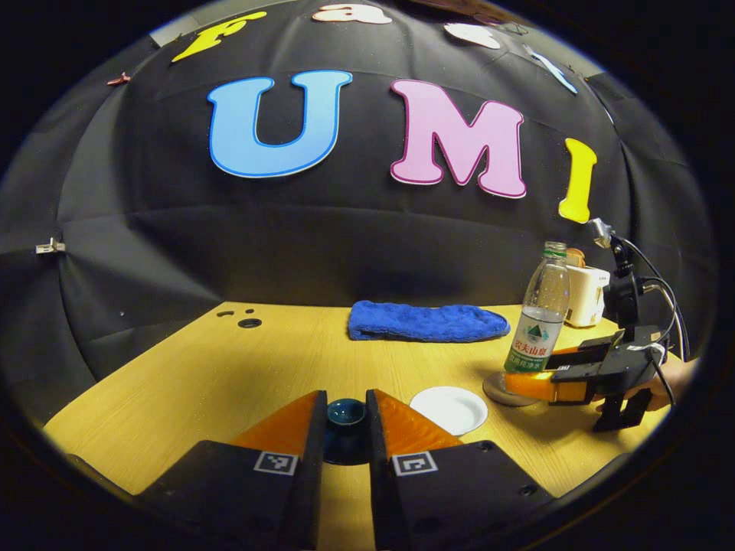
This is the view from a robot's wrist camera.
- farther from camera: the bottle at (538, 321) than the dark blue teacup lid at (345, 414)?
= Yes
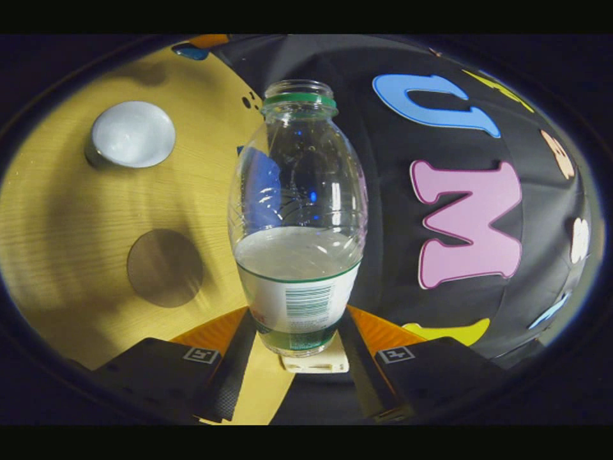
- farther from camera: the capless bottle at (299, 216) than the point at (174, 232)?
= No
